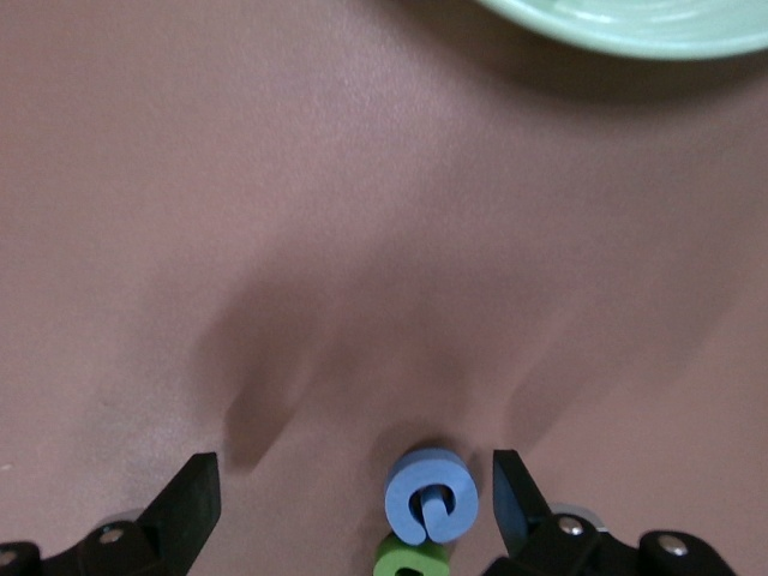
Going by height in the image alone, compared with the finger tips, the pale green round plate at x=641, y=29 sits higher.
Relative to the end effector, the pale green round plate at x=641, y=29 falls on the right.
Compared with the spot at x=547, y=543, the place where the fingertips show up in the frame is higher.
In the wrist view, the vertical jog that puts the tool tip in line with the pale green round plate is 0.134 metres up.
